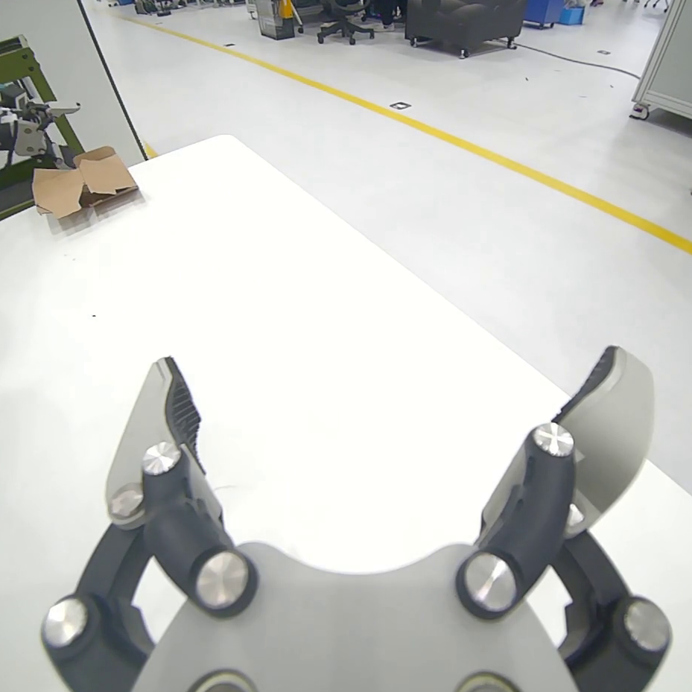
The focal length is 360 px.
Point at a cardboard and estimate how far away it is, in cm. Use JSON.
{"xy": [102, 176], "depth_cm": 54.4}
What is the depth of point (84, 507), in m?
0.28
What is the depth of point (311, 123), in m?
2.11
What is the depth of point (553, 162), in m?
1.87
